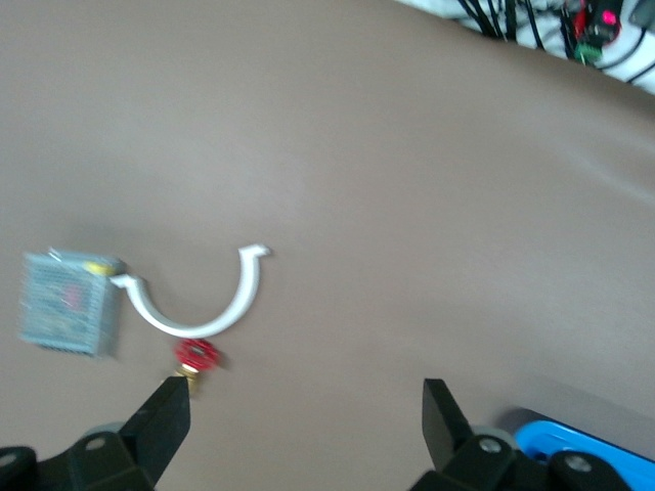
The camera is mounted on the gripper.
[request] Say the depth of the red valve at (195, 354). [inches] No need to be exact. Reply in plain English.
[reply] The red valve at (195, 354) lies at roughly 19 inches from the camera.
[request] Estimate the camera's range to the white curved clip at (199, 330). [inches] No need to be exact. Reply in plain English.
[reply] The distance from the camera to the white curved clip at (199, 330) comes out to 20 inches.
[request] What's the distance to the spot at (98, 388) from the camera position (inches)? No need to be exact. Reply in plain English.
[reply] From the viewpoint of this photo, the spot at (98, 388) is 21 inches away.
[request] I'd like the distance from the camera to the spot at (505, 349). [inches] No need to be exact. Reply in plain English.
[reply] The distance from the camera to the spot at (505, 349) comes out to 19 inches.
